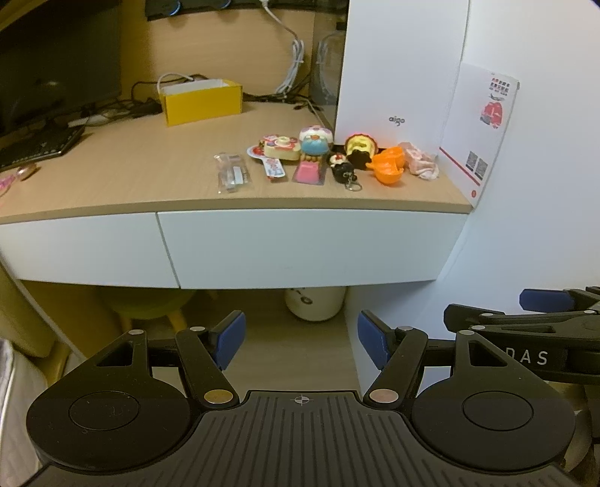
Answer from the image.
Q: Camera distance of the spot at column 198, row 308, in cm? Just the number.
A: 109.9
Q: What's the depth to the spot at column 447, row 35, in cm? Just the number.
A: 31.1
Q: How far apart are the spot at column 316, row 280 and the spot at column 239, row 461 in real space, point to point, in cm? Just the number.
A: 41.7
